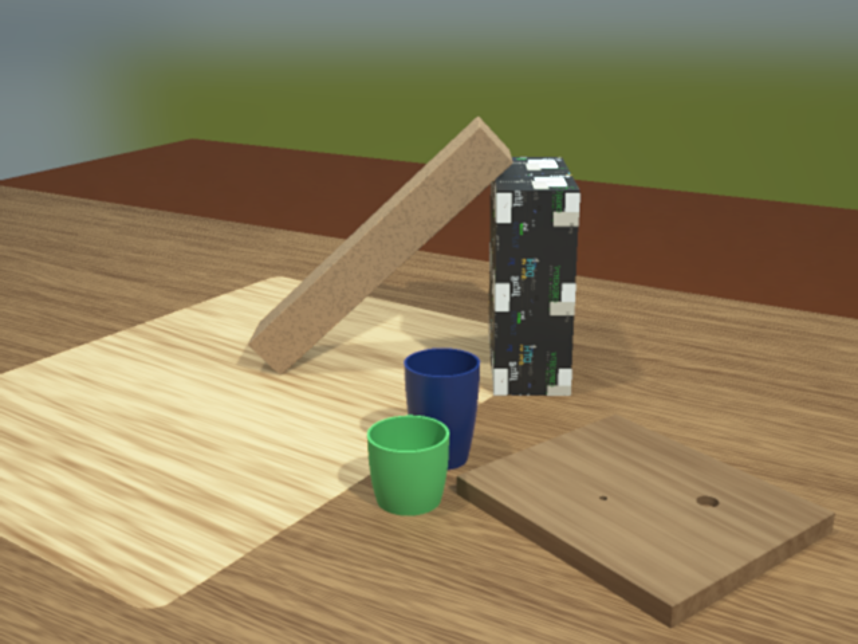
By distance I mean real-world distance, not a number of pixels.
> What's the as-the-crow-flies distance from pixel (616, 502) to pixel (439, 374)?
14 centimeters
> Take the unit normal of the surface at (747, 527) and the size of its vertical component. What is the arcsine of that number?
90°
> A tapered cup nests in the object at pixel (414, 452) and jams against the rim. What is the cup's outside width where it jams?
4 centimeters
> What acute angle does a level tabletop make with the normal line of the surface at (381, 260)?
0°
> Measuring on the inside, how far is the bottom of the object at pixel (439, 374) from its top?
6 centimeters
